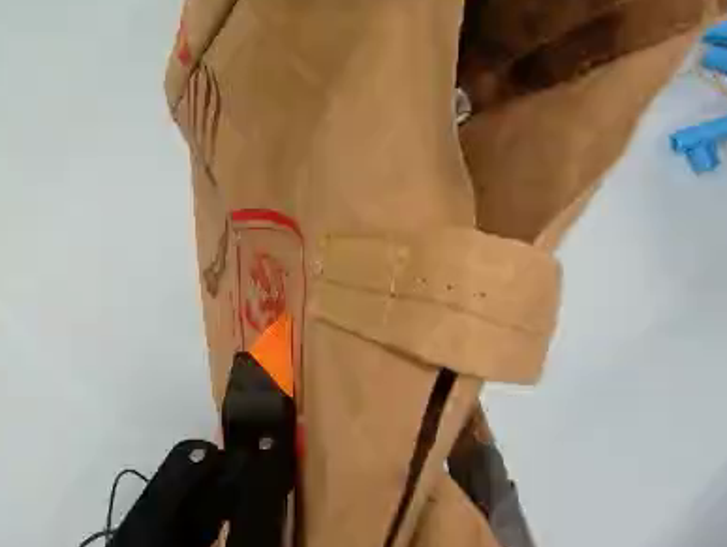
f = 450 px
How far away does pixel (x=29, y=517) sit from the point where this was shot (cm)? 115.0 cm
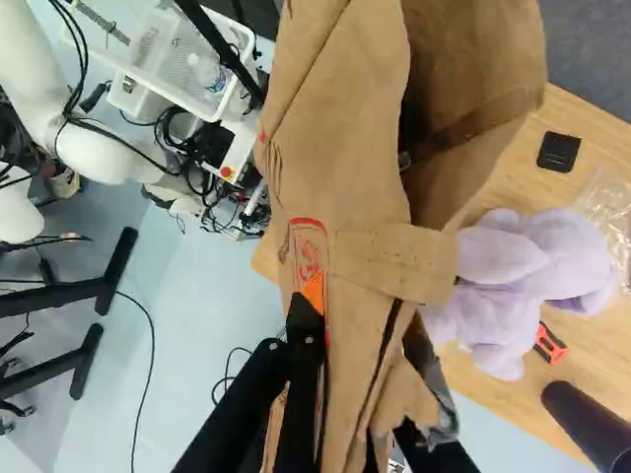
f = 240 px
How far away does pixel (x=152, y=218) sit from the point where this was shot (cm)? 134.4 cm
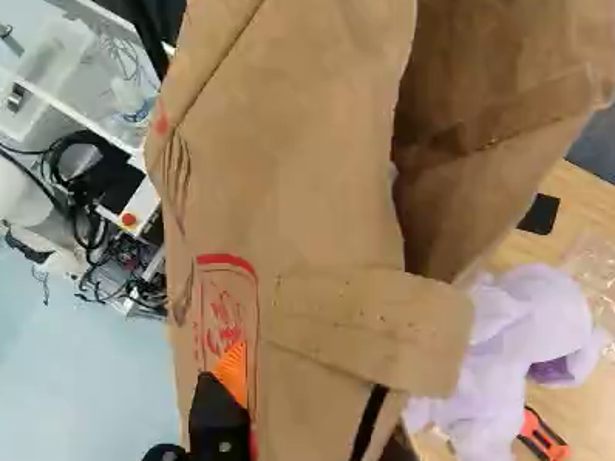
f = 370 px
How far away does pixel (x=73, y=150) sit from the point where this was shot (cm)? 90.8 cm
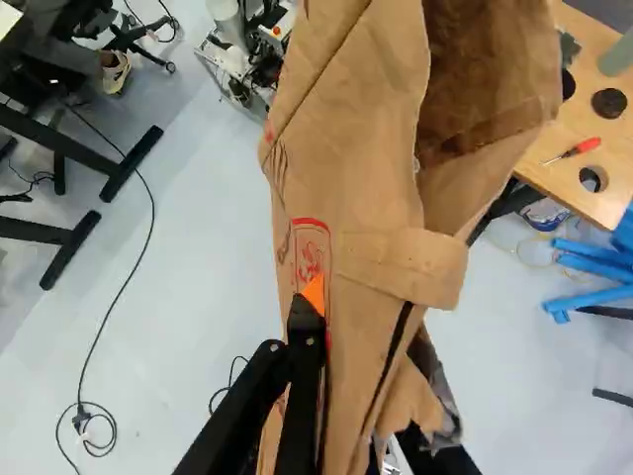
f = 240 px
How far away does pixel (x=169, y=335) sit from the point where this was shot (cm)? 131.7 cm
